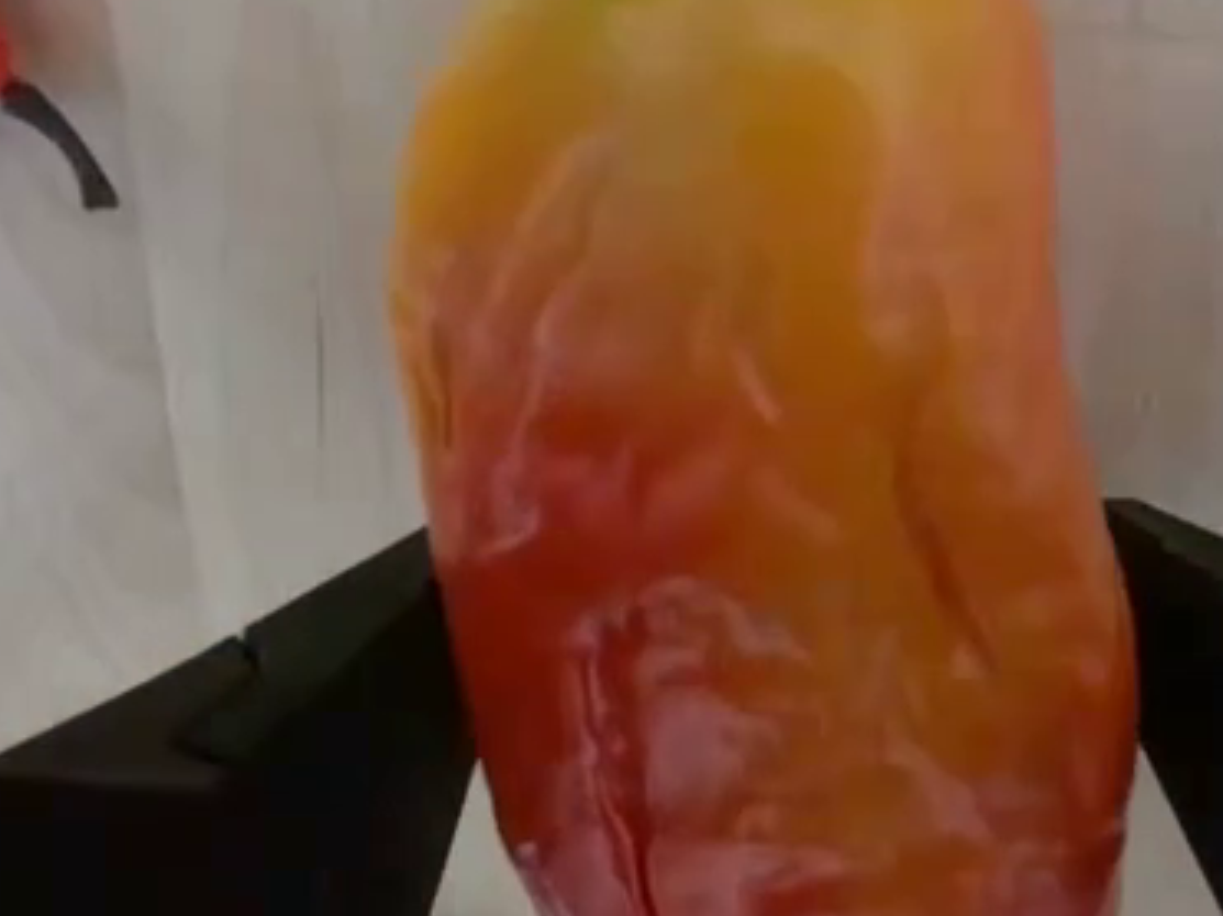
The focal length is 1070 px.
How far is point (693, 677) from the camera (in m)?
0.077
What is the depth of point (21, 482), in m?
0.143
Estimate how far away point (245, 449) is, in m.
0.135
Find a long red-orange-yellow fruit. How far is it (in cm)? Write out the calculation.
Location: (753, 390)
Opposite edges: (420, 452), (1062, 352)
Span in the image = sqrt((1062 - 420)**2 + (452 - 352)**2) = 650 px
Actual span ~ 4.8 cm
Distance = focal length * actual span / span in the image = 1070 * 4.8 / 650 = 7.9 cm
